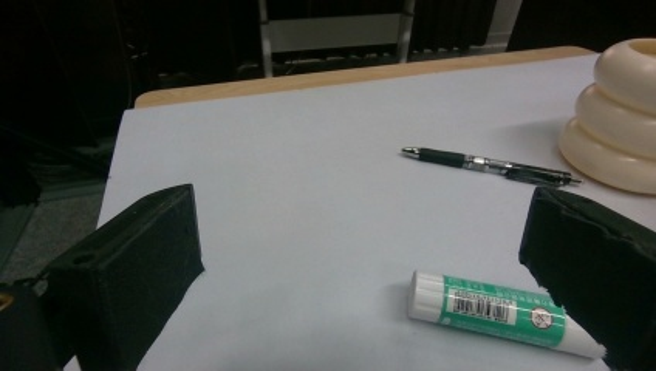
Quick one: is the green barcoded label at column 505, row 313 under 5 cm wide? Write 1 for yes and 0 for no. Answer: 1
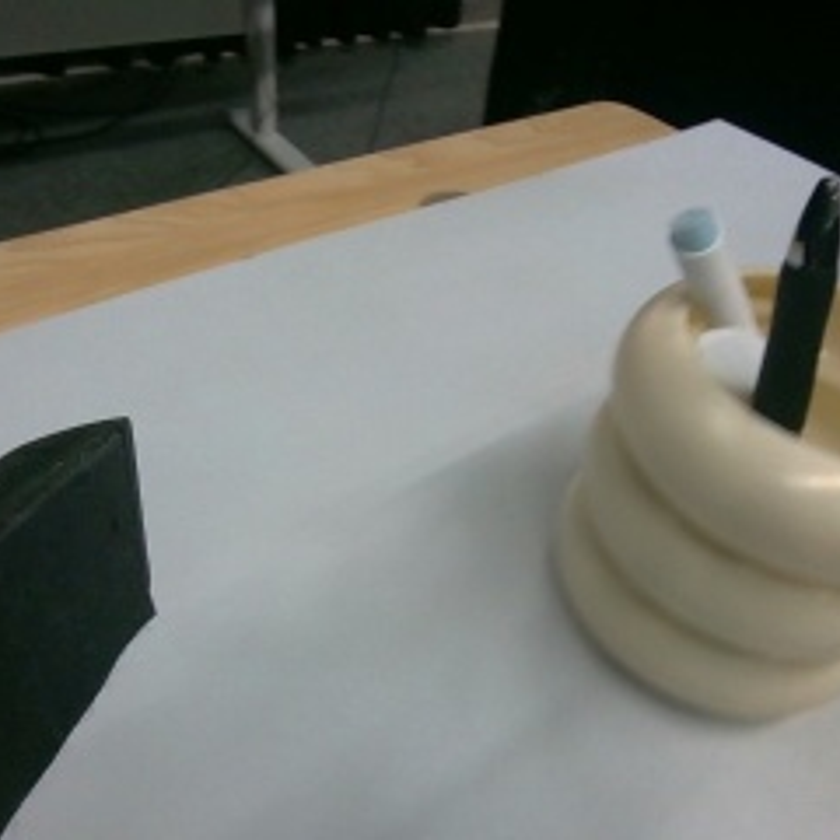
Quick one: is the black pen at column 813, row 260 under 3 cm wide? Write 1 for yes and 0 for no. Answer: 1
